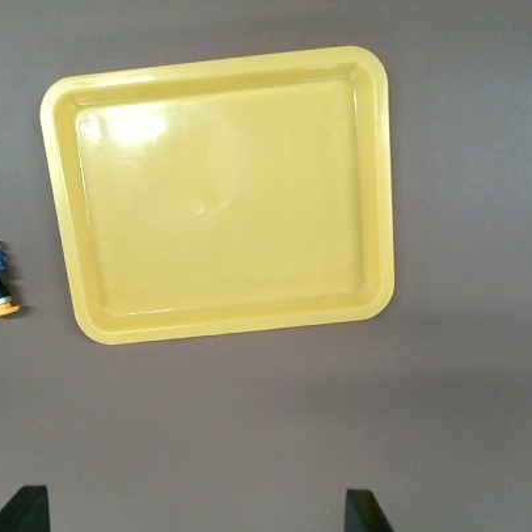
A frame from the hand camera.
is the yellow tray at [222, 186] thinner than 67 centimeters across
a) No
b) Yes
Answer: b
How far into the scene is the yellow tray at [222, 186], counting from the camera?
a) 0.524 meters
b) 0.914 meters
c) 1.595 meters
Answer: a
